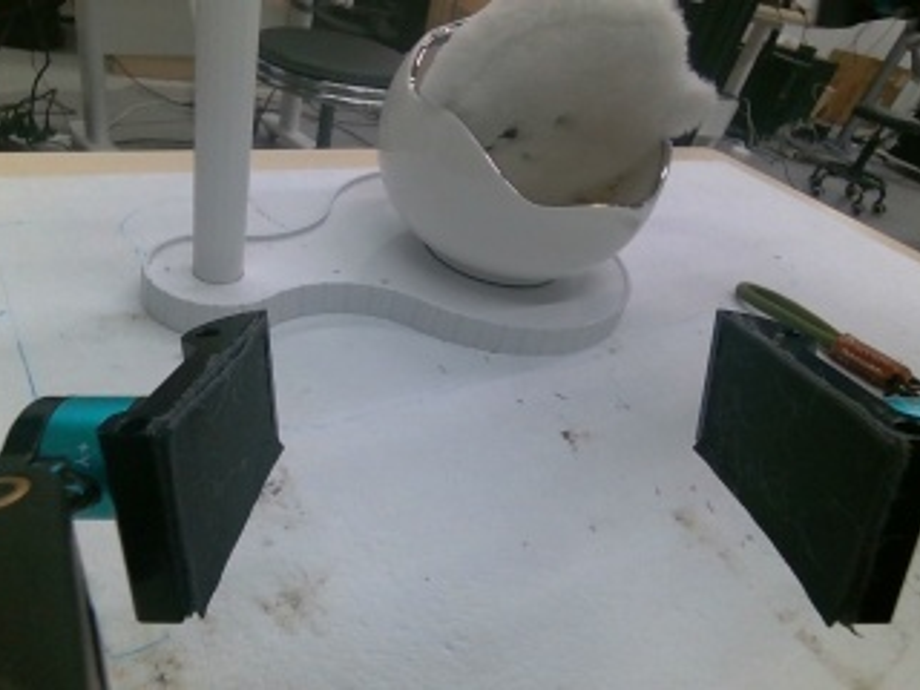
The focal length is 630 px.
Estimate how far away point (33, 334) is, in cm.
22.6
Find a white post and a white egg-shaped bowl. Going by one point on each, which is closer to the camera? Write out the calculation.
White post: at (217, 113), depth ≈ 21.8 cm
White egg-shaped bowl: at (507, 240), depth ≈ 26.6 cm
Compare the depths: 21.8 < 26.6
Closer: white post
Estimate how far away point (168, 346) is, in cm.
23.8
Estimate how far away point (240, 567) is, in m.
0.17
